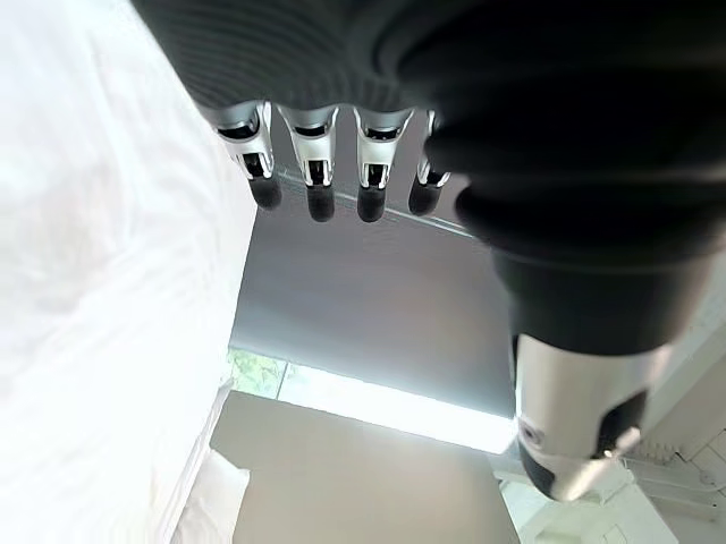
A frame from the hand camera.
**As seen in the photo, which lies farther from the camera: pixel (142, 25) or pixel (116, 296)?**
Pixel (116, 296).

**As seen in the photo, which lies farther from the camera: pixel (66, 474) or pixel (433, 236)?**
Pixel (433, 236).

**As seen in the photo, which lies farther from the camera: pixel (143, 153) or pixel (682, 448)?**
Pixel (682, 448).

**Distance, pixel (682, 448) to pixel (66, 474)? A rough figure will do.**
2424 millimeters.

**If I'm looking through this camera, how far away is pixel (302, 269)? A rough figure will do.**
1758 millimeters.

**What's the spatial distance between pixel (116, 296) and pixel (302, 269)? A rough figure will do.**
1388 millimeters.

